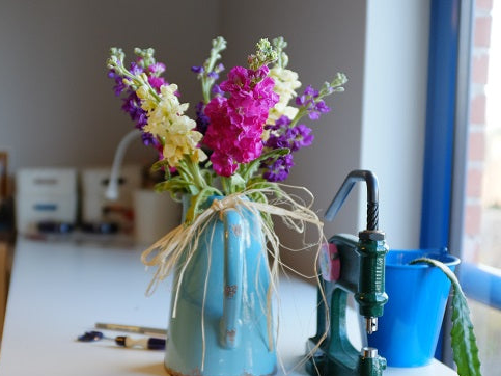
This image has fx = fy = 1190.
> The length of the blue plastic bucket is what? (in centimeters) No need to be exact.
17
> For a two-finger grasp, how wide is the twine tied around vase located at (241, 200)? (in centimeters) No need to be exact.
24
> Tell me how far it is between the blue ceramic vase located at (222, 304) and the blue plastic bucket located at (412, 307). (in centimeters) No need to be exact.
28
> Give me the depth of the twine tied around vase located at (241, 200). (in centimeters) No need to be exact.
160
